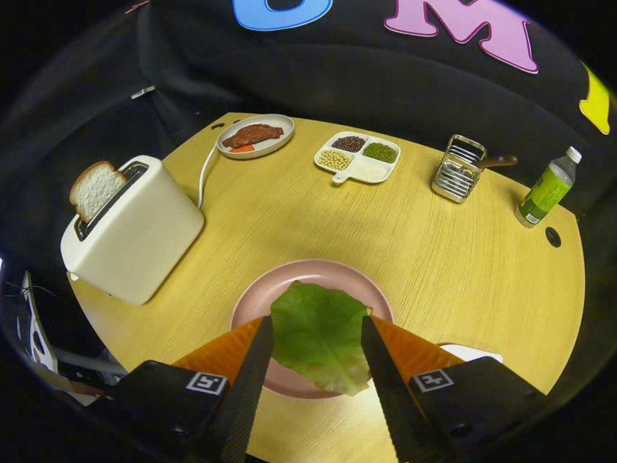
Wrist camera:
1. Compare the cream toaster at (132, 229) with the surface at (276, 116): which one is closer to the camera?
Between the surface at (276, 116) and the cream toaster at (132, 229), the nearer to the camera turns out to be the cream toaster at (132, 229).
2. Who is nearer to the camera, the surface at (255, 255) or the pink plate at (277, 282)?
Out of the surface at (255, 255) and the pink plate at (277, 282), closest to the camera is the pink plate at (277, 282).
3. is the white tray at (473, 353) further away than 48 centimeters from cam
no
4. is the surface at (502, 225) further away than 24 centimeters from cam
yes
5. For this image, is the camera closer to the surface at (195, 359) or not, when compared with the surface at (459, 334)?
yes
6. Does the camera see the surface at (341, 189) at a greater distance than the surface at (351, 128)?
no
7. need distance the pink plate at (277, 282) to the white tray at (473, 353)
The distance separating the pink plate at (277, 282) and the white tray at (473, 353) is roughly 29.2 centimeters.
